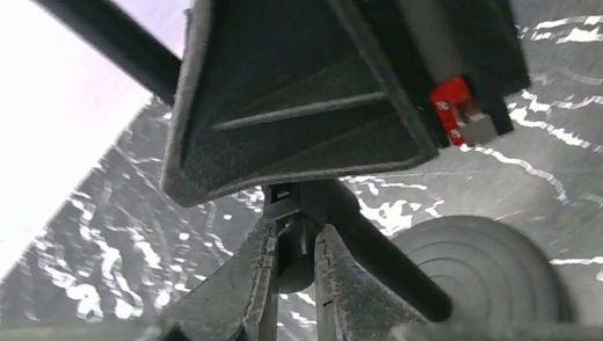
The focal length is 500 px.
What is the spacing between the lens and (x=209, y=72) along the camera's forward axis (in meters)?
0.112

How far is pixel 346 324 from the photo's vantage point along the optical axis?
0.072 meters

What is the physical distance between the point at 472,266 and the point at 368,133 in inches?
5.92

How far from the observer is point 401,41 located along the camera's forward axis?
0.093 metres

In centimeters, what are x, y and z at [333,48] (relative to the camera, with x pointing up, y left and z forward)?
(2.7, -0.7, 11.0)

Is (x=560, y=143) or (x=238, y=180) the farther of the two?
(x=560, y=143)

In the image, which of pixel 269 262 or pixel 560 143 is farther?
pixel 560 143

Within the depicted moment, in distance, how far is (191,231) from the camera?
1.417 feet

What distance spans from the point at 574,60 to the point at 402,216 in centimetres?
14.0

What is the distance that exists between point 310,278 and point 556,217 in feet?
0.560

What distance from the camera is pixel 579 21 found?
0.313 m

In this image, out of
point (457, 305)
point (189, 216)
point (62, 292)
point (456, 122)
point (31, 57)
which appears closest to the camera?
point (456, 122)

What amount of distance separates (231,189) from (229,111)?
30mm

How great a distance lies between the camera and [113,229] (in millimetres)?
511

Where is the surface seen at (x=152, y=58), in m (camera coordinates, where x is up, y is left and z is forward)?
(0.027, 0.036, 0.122)

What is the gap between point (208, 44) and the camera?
0.335 feet

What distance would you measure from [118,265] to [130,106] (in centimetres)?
25.0

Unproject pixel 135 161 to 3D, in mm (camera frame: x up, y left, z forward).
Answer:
(10, 187, 566)

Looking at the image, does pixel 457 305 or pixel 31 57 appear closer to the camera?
pixel 457 305

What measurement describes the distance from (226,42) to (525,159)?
8.96 inches

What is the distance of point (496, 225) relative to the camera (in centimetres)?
25.8

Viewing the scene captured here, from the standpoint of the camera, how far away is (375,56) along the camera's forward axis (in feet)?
0.309

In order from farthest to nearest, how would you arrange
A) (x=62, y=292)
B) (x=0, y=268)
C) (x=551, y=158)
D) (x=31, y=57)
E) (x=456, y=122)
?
(x=0, y=268), (x=31, y=57), (x=62, y=292), (x=551, y=158), (x=456, y=122)
